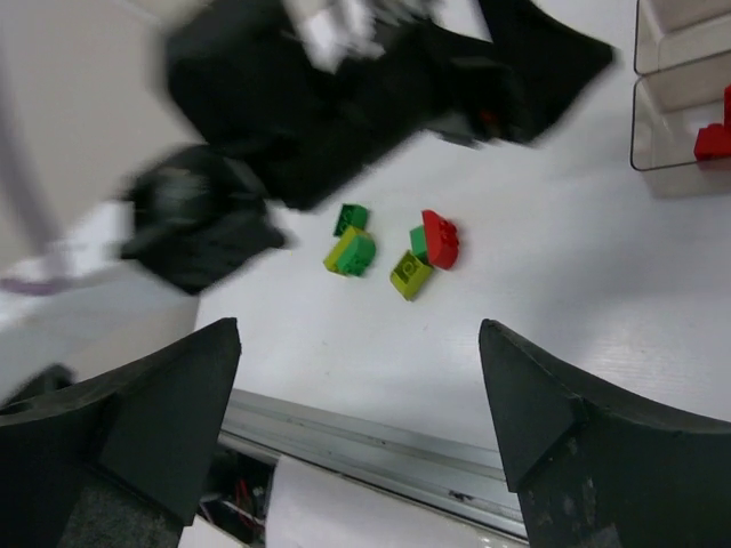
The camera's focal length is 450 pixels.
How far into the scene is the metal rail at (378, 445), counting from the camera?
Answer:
roughly 499 mm
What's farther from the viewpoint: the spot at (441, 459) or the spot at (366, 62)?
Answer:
the spot at (441, 459)
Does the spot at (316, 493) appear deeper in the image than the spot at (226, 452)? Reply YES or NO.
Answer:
NO
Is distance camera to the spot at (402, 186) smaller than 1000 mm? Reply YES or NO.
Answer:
YES
